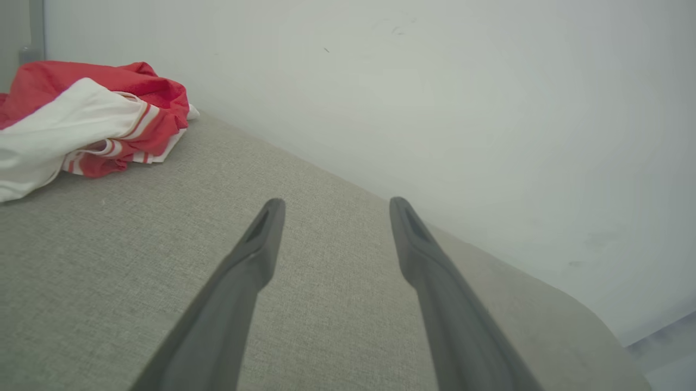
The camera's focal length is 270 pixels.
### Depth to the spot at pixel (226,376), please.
0.059 m

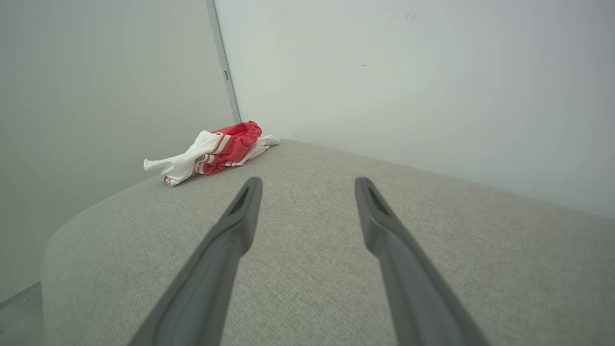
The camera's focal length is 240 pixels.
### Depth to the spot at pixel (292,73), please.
0.743 m

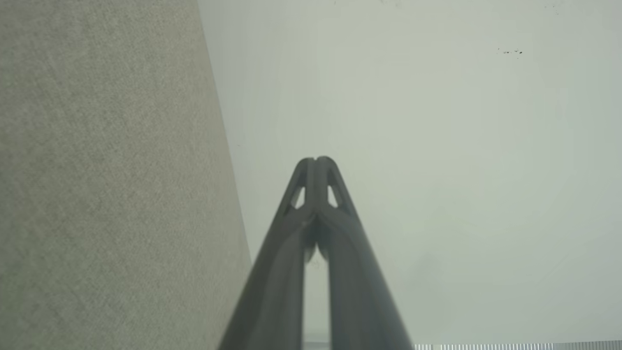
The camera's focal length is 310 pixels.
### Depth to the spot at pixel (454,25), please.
0.436 m

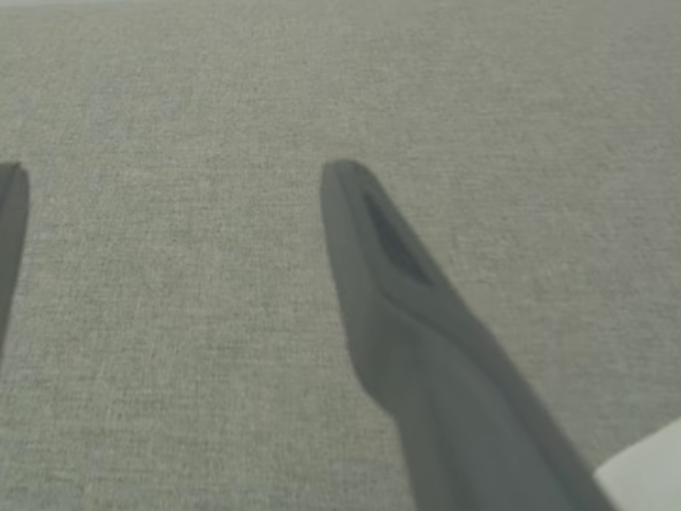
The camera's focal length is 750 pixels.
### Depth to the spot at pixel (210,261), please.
0.249 m

